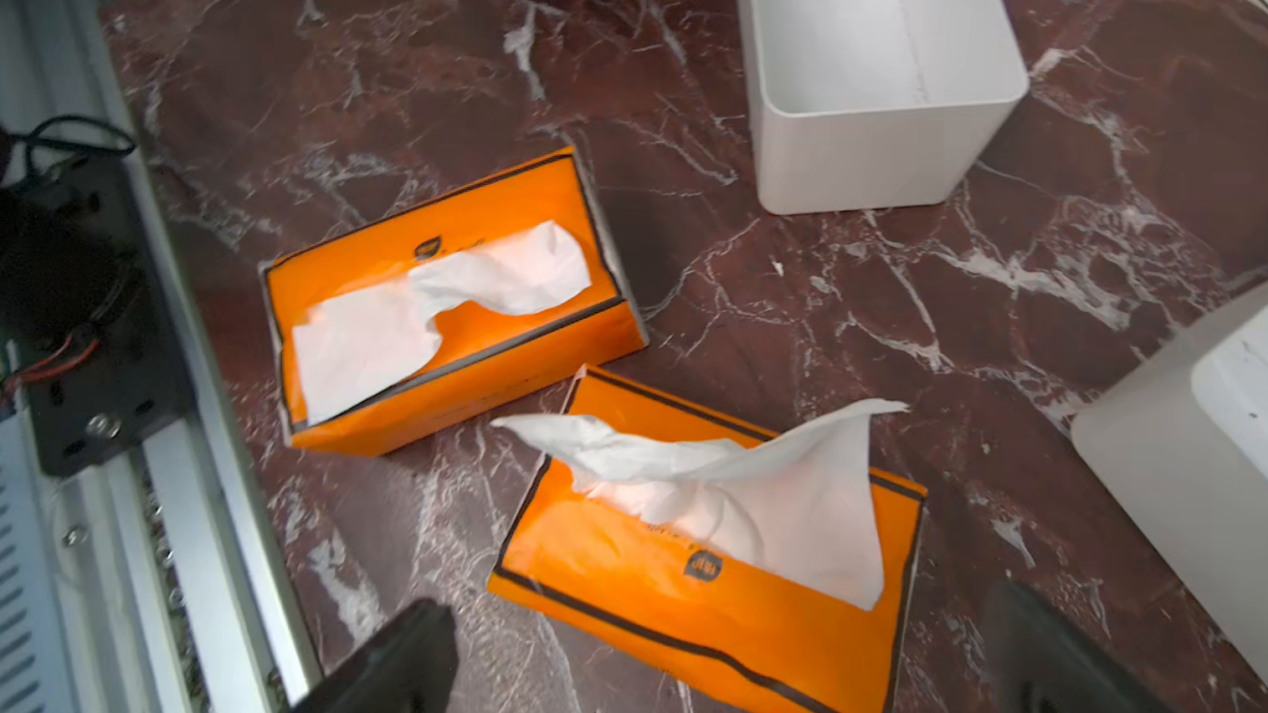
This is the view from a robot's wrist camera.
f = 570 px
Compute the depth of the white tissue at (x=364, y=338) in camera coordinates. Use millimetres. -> Roughly 244 millimetres from the viewpoint.
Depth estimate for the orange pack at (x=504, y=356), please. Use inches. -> It's 9.9 inches away.
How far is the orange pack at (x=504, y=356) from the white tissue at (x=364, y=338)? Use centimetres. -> That's roughly 5.9 centimetres.
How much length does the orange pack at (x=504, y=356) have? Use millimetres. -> close to 152 millimetres
